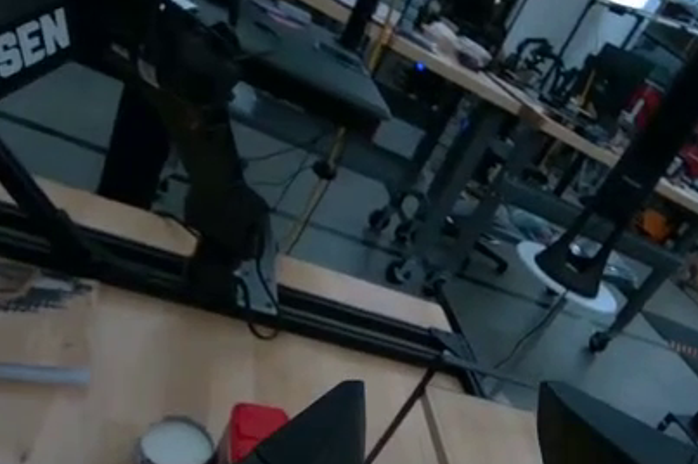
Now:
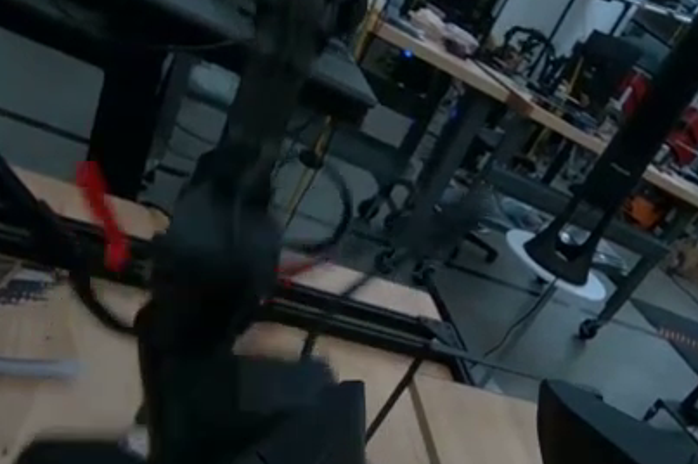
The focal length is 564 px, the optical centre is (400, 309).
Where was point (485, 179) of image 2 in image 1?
[496, 191]
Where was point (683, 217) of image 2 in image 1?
[695, 230]
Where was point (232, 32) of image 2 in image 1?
[250, 45]
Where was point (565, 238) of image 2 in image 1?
[576, 250]
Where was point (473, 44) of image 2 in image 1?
[486, 57]
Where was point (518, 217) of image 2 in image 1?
[529, 229]
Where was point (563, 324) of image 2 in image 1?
[574, 336]
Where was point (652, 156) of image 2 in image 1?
[664, 169]
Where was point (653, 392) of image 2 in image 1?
[664, 405]
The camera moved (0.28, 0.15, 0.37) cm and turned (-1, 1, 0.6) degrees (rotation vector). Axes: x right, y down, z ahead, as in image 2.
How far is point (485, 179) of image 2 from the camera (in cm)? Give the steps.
Match in image 1: (496, 191)
Lens distortion: small
Without the rotation = (496, 191) rotated by (1, -1, -0.6) degrees = (485, 180)
Shift in y = 180 - 179 = 1 px, too small to triangulate
Depth by eye ≈ 267.0 cm
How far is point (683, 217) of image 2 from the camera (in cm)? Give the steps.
Match in image 1: (695, 230)
Lens distortion: small
Without the rotation = (695, 230) rotated by (1, -1, -0.6) degrees = (682, 218)
Shift in x = 682 - 683 = -1 px, too small to triangulate
Depth by eye ≈ 316.7 cm
